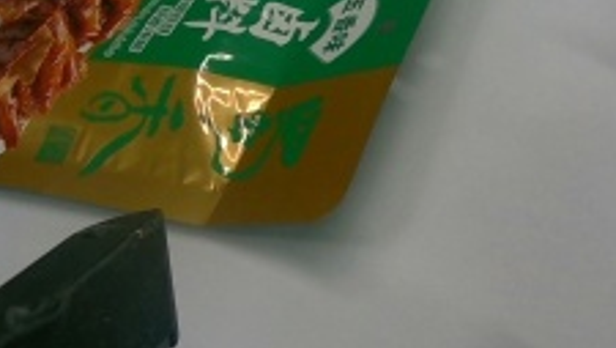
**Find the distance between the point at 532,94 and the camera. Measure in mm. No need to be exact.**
195 millimeters

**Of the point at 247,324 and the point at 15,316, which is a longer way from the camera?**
the point at 247,324

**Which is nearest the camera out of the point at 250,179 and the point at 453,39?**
the point at 250,179

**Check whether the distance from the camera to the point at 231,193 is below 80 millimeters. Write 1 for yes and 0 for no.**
0

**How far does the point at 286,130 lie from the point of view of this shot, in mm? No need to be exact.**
197 millimeters

